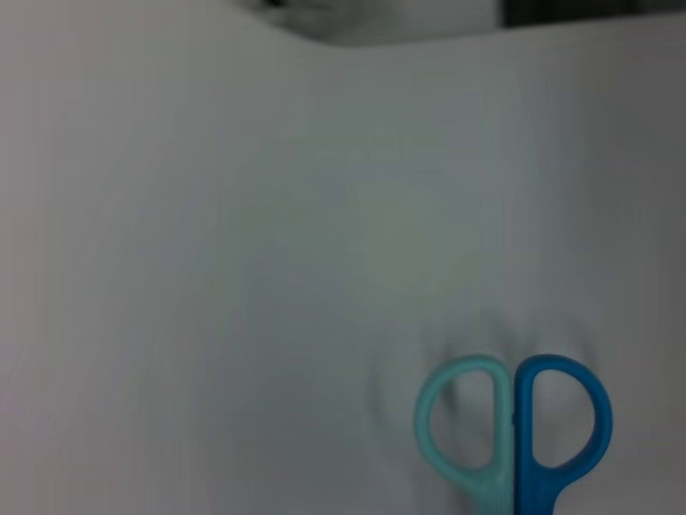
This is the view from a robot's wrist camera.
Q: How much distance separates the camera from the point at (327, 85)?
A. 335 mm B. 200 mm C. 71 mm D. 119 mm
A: B
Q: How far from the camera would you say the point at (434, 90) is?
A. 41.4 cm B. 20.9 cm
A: B
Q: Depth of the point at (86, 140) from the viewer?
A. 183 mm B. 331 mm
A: A
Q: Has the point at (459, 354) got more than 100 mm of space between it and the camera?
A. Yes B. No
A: A
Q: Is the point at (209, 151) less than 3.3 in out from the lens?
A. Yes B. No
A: B
